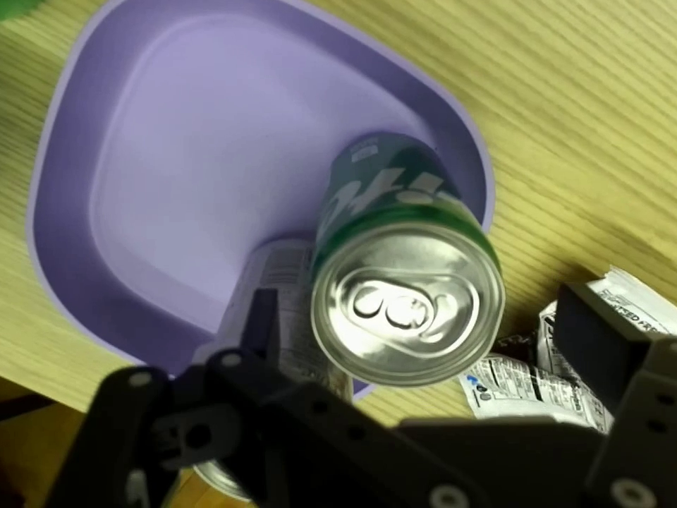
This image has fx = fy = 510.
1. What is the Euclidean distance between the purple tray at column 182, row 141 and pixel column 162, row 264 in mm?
65 millimeters
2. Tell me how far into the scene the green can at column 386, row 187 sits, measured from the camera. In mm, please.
155 millimeters
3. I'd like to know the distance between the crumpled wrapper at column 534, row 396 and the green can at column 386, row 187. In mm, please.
142 millimeters
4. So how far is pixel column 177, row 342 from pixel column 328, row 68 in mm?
155 millimeters
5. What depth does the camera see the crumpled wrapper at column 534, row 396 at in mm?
240 millimeters
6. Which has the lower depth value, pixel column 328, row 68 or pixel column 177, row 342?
pixel column 328, row 68
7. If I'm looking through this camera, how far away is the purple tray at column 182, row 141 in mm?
232 millimeters
